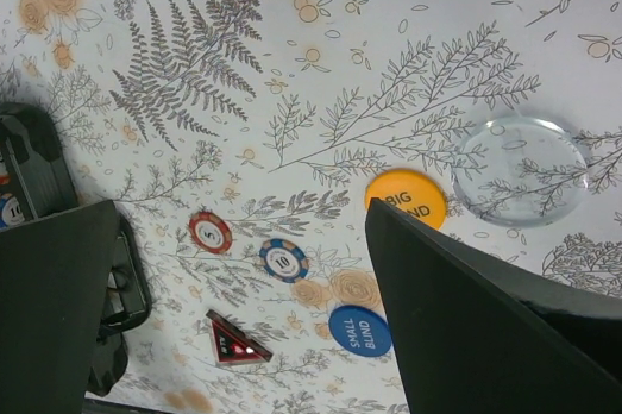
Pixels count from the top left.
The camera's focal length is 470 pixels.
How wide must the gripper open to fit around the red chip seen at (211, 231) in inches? 1.6
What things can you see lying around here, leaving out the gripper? poker chips, two blind buttons, a clear disc, a red and black triangular object, a black case
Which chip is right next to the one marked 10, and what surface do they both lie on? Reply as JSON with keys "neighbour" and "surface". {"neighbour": "red chip marked 5", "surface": "white cloth or paper with a plant pattern"}
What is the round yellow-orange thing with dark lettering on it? a big blind button
